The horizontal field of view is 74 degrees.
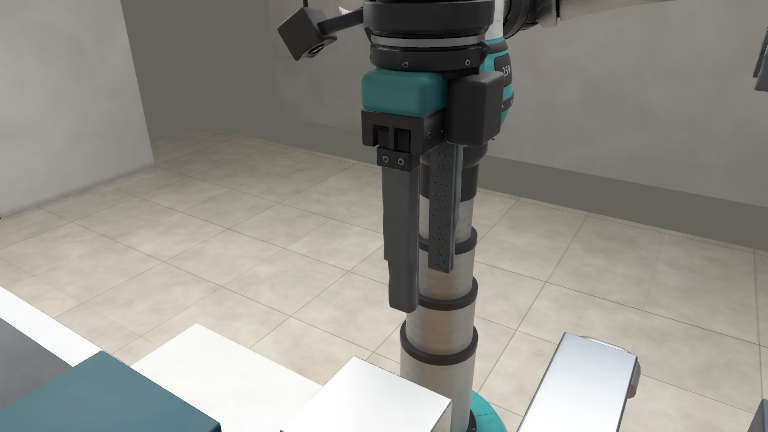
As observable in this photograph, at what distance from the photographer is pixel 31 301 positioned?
2251 mm

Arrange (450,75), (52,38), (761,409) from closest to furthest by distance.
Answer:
(450,75) → (761,409) → (52,38)

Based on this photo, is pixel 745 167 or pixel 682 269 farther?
pixel 745 167

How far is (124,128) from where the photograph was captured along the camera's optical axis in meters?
3.52

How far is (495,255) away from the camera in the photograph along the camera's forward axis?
2613 mm

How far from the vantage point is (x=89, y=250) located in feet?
8.72

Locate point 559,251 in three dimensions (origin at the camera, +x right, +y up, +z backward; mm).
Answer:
(916, -185, -2650)

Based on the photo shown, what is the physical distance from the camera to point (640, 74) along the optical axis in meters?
3.24

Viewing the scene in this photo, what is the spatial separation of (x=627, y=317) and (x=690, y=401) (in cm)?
46.4

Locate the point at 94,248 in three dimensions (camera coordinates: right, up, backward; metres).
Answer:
(-1.527, -0.171, -2.677)

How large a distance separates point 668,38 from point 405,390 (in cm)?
339.5

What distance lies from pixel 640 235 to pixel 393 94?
9.590 ft

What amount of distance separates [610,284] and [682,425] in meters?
0.82

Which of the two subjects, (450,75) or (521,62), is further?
(521,62)

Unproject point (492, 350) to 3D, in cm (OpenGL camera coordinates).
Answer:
(42.0, -52.0, -196.3)

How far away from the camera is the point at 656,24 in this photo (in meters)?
3.09

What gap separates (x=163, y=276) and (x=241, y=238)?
1.548 ft

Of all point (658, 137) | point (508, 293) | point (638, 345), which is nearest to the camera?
point (638, 345)

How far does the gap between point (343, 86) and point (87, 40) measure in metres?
2.01

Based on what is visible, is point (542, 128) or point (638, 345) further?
point (542, 128)

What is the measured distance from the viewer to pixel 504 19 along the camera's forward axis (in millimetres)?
814

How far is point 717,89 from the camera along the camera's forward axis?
10.012 ft

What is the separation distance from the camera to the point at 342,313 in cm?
217.3
